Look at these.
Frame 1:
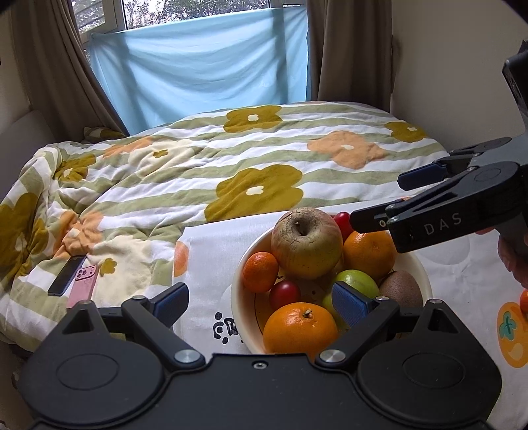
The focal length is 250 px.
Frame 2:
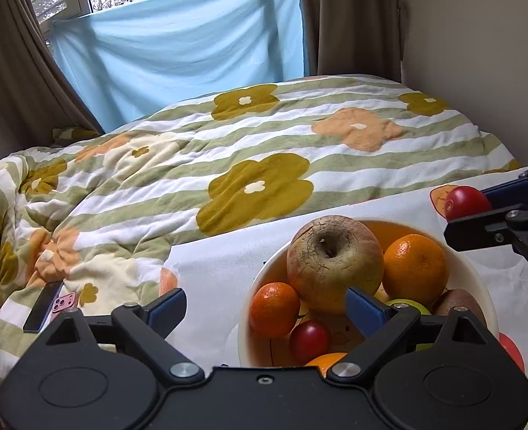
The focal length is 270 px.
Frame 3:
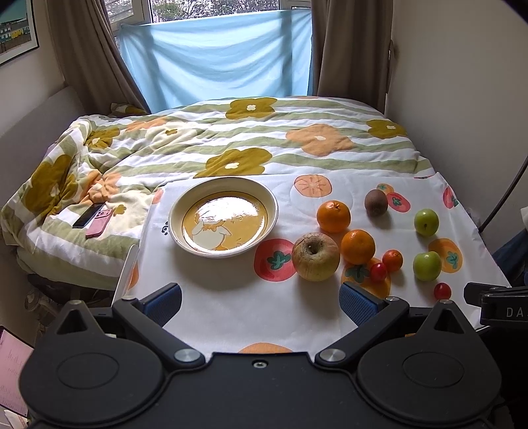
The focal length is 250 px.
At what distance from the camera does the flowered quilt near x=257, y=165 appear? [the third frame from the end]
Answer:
Approx. 76.2 cm.
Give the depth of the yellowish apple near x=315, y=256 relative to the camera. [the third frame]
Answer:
Approx. 34.1 cm.
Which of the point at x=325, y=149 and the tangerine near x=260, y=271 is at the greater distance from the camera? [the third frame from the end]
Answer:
The point at x=325, y=149.
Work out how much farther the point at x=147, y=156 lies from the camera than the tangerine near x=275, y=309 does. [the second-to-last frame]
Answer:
Approx. 64.0 cm.
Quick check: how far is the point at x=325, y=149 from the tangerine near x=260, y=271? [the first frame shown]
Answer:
Approx. 71.2 cm.
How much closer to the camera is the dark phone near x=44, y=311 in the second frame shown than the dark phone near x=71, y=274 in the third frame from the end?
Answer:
7.4 cm.
